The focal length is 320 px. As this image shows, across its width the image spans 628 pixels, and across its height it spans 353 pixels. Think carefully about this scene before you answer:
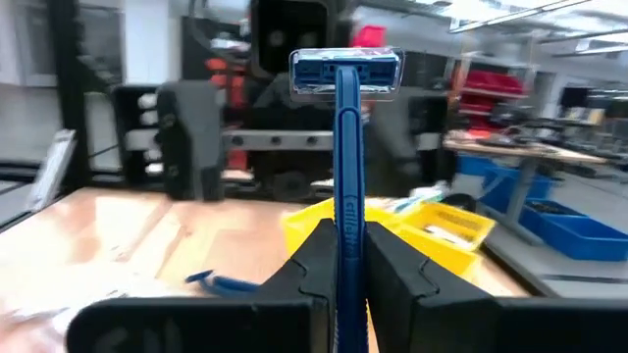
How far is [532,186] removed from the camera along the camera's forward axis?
9.485 ft

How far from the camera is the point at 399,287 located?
6.4 centimetres

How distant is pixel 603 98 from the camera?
4.22 metres

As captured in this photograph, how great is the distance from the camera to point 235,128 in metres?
0.17

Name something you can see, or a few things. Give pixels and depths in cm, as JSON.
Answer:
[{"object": "razor", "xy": [345, 147], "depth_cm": 10.6}]

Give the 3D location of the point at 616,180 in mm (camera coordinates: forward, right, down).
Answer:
(4398, 4226, 46)

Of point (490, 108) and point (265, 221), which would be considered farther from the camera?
point (490, 108)

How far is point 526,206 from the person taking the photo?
108.97 inches

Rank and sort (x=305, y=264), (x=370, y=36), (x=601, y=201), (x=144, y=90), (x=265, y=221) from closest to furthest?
(x=305, y=264), (x=144, y=90), (x=265, y=221), (x=370, y=36), (x=601, y=201)

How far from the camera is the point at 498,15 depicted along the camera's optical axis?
4325mm

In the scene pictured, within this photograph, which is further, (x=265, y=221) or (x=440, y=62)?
(x=440, y=62)

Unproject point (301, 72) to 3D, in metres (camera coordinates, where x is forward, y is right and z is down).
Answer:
(0.131, -0.006, -0.044)

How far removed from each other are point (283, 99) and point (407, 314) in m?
0.14

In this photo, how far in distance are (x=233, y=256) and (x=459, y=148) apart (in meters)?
2.12

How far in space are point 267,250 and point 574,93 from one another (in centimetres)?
539.6

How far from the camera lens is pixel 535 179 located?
289.0cm

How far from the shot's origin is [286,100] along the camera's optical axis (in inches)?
7.08

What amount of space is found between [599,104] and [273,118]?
5.69m
